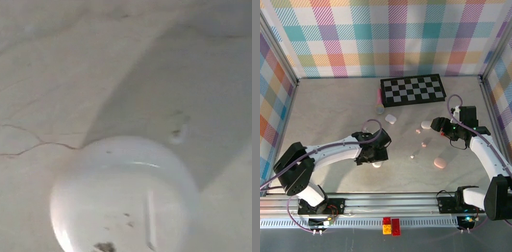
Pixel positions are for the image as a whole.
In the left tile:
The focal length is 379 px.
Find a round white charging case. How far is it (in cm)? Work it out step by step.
Position in the image: (123, 207)
Edge pixels: (50, 207), (196, 207)
Apparent span = 196 - 50 = 146 px
Physical span ≈ 4.9 cm
Depth = focal length · physical span / apparent span = 379 · 4.9 / 146 = 12.7 cm
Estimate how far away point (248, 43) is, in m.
0.129
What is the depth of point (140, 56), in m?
0.127
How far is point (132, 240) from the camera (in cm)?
12.0
